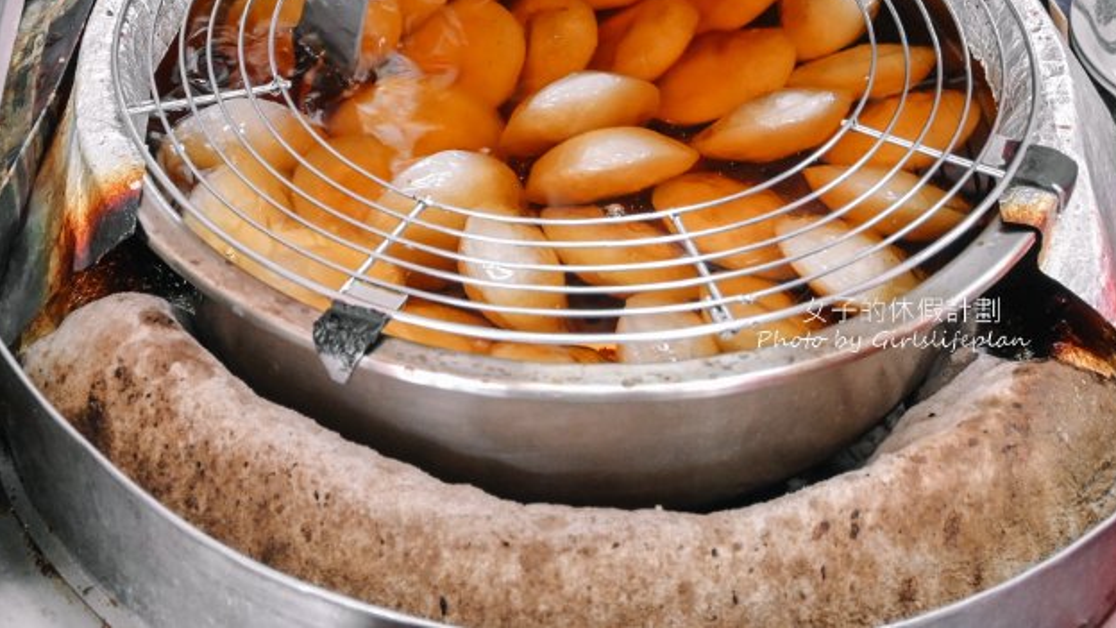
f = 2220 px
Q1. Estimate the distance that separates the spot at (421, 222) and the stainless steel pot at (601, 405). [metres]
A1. 0.109 metres.

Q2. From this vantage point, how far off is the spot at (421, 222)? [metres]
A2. 0.914 metres.

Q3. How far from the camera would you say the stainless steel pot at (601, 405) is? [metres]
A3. 0.868 metres.

